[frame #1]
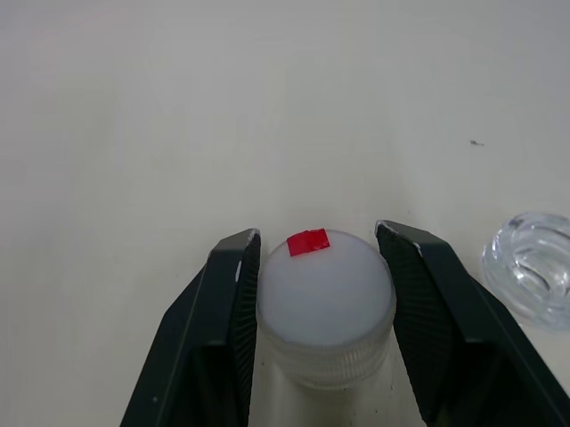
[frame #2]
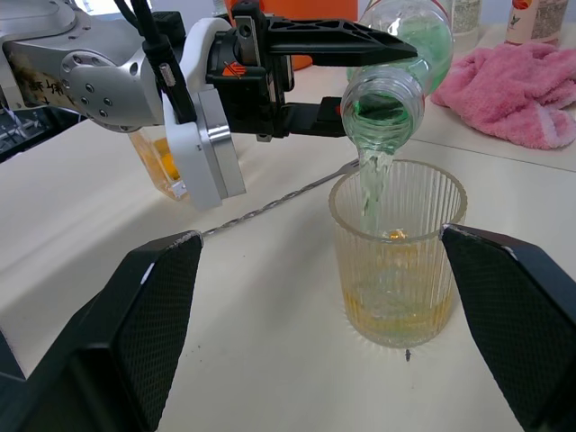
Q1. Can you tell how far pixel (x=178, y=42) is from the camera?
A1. About 8.0 inches

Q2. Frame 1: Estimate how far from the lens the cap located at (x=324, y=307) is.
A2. About 3.0 inches

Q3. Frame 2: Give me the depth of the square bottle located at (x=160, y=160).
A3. About 13.9 inches

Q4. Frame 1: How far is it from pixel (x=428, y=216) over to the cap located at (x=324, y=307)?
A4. About 2.6 inches

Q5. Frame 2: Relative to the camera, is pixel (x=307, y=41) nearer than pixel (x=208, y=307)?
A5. Yes

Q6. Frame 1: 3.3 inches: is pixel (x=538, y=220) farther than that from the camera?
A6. Yes

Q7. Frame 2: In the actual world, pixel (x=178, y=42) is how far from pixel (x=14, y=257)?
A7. About 11.5 inches

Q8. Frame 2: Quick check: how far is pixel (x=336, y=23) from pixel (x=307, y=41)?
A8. About 0.7 inches

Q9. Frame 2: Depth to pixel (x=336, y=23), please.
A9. About 7.2 inches

